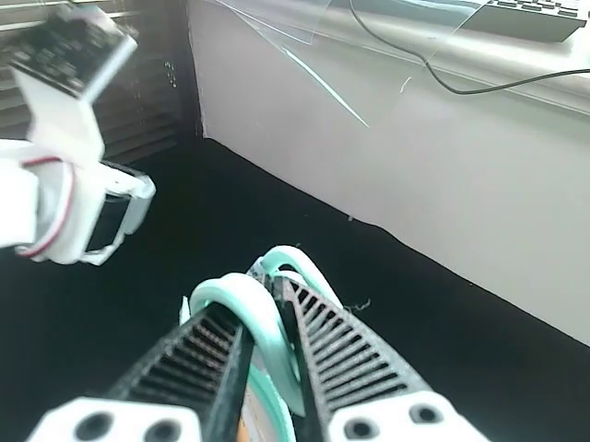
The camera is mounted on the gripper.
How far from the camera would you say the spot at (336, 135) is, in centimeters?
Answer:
around 54.2 cm
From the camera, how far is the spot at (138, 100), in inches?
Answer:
around 26.5 in
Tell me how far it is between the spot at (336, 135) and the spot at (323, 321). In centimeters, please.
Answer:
around 45.2 cm
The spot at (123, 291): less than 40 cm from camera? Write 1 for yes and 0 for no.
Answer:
0
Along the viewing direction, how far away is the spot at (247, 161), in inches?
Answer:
around 28.1 in
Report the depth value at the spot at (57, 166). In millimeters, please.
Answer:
around 198 mm
